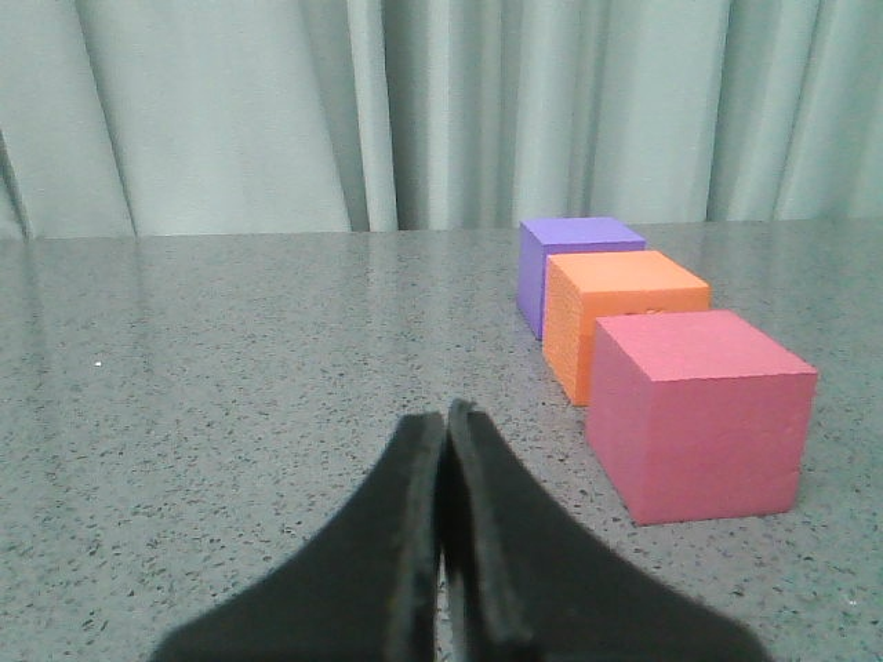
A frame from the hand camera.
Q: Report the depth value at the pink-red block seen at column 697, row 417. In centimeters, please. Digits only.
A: 23.4
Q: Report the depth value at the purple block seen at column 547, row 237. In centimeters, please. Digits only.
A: 39.6
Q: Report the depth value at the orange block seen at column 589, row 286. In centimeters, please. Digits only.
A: 31.6
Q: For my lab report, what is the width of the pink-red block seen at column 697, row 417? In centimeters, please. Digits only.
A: 8.6
